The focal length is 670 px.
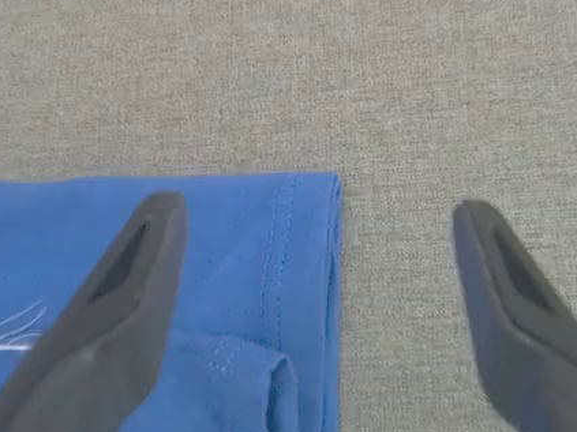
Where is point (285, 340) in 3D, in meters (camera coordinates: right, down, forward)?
(0.000, 0.034, 0.189)

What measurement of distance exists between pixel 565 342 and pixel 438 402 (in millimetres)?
113

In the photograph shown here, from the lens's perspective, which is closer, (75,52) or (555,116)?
(555,116)

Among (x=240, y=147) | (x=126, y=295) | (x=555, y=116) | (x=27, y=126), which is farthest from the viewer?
(x=27, y=126)

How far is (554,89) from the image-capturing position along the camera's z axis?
0.197 m

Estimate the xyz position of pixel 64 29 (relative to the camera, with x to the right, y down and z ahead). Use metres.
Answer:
(-0.084, -0.071, 0.249)

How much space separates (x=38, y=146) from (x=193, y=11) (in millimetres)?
73

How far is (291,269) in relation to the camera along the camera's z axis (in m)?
0.190

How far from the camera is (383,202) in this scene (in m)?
0.200

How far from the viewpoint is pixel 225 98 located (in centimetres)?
22.2

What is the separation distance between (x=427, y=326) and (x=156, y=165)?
0.329ft

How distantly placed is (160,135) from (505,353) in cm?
16.4

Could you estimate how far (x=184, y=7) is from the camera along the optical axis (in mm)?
238

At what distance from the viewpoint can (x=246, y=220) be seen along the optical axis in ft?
0.653

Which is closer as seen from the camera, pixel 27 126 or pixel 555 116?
pixel 555 116

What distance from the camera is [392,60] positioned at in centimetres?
21.2

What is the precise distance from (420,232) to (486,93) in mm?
48

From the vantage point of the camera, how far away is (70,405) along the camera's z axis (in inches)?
2.83

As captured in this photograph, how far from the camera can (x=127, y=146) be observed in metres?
0.227

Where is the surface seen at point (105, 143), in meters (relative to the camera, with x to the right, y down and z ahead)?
(-0.062, -0.025, 0.230)

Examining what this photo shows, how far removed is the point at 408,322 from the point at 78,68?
0.482 feet

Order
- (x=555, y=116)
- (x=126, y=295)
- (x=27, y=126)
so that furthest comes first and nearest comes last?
(x=27, y=126), (x=555, y=116), (x=126, y=295)

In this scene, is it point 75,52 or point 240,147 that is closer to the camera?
point 240,147
